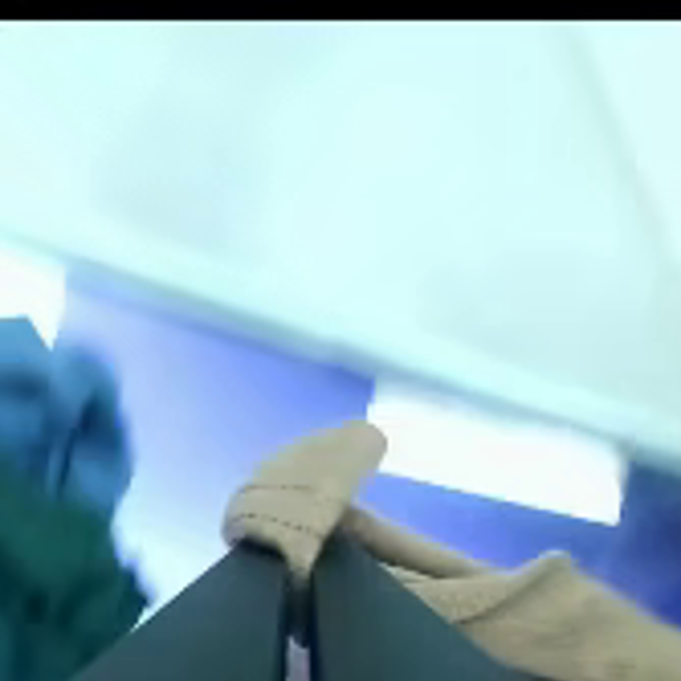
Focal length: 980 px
distance from camera to the point at (564, 222), in mm? Just the number.
Answer:
1261
Estimate the distance that separates the point at (152, 397) and the point at (564, 222). Measure in mm. Just the number.
Answer:
607
What's nearer the camera in this picture, the point at (112, 152) or the point at (642, 128)?
Answer:
point at (112, 152)
Distance from camera to the point at (601, 95) minus distance to the point at (152, 397): what is it, in mm? Just the number.
Answer:
334
How far from the point at (295, 152) is the point at (214, 136), in mm? Just the number.
Answer:
98
Determine the distance from the point at (601, 95) to the point at (642, 128). Measure in mm. Just the number.
Answer:
74
